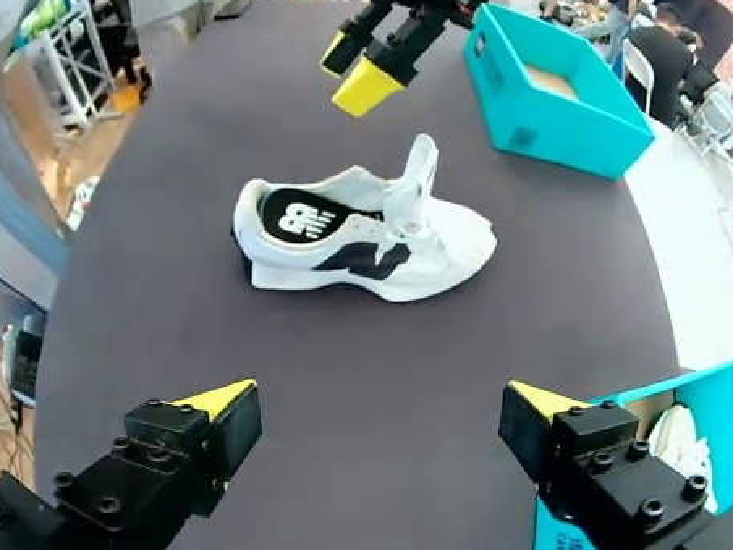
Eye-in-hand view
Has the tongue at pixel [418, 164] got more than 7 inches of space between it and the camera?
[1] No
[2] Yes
2
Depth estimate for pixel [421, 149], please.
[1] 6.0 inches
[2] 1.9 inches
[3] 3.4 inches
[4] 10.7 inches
4
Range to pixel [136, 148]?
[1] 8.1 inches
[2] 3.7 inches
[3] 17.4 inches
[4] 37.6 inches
3
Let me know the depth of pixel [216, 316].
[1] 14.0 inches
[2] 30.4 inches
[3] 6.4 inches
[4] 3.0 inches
1
